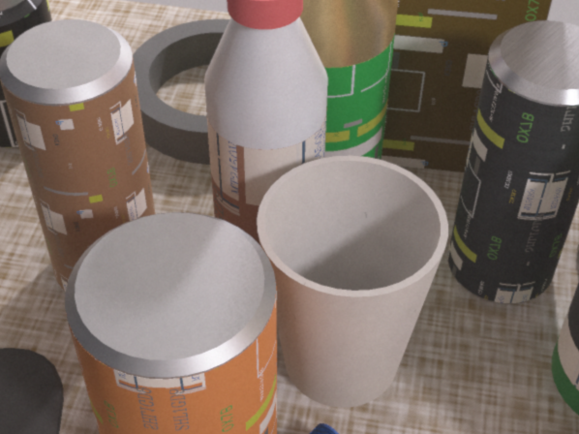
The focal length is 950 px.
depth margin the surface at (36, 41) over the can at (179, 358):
75 mm
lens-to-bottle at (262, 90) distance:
379 mm
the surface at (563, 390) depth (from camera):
425 mm
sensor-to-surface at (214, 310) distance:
322 mm
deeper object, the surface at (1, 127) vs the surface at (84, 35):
The surface at (1, 127)
